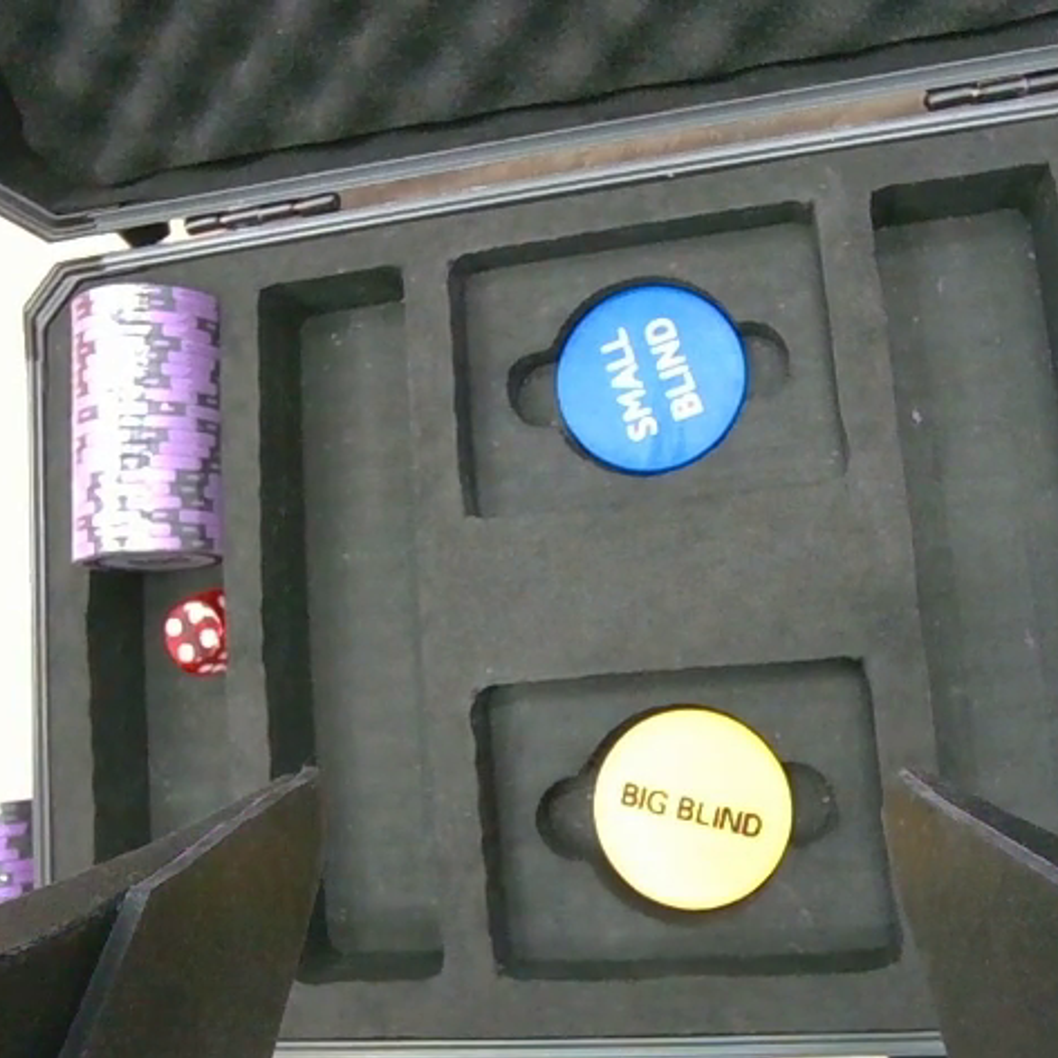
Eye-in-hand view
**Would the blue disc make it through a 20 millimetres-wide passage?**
nope

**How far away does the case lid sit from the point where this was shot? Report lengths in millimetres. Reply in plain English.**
Along the camera's viewing axis, the case lid is 253 millimetres out.

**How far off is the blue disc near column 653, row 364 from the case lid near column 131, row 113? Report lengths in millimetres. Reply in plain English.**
The blue disc near column 653, row 364 lies at a distance from the case lid near column 131, row 113 of about 153 millimetres.

